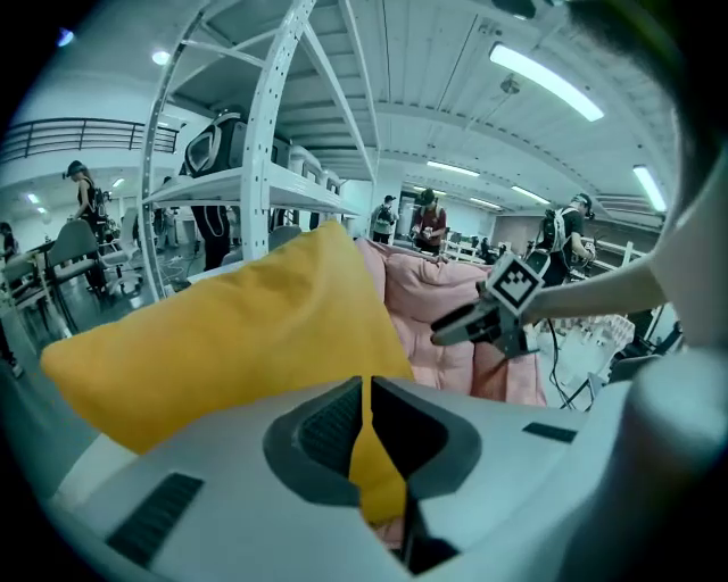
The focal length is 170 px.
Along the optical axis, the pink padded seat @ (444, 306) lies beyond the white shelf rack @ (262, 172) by 290 millimetres.
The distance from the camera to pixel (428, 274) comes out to 529 millimetres.
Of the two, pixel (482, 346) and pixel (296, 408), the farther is pixel (482, 346).
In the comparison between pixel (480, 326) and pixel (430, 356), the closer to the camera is pixel (480, 326).
